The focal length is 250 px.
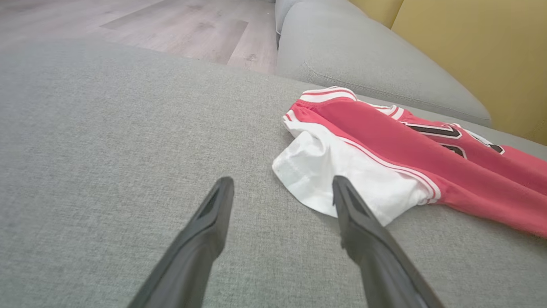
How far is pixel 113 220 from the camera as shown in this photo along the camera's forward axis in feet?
0.492

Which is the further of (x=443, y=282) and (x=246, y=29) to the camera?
(x=246, y=29)

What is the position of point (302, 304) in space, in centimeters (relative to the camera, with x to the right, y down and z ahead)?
(1.6, 8.5, 13.6)

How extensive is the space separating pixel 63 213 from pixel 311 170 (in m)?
0.161

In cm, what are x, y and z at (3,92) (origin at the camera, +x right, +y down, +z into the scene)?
(-24.9, -5.7, 22.6)

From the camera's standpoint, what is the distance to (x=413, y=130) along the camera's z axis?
230mm

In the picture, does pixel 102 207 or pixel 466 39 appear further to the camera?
pixel 466 39

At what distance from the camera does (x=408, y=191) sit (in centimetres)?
18.8

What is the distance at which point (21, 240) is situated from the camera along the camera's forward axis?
0.432 feet

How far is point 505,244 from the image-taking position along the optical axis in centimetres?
19.4

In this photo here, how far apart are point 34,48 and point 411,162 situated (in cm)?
46.1

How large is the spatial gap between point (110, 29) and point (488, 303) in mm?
1787

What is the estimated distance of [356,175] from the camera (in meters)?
0.184

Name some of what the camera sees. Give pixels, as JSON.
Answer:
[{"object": "sleeve", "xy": [343, 173]}]

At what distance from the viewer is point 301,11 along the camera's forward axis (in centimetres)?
114.9

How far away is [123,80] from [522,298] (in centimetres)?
40.7

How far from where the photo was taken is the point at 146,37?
1.399 m

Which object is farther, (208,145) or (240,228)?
(208,145)
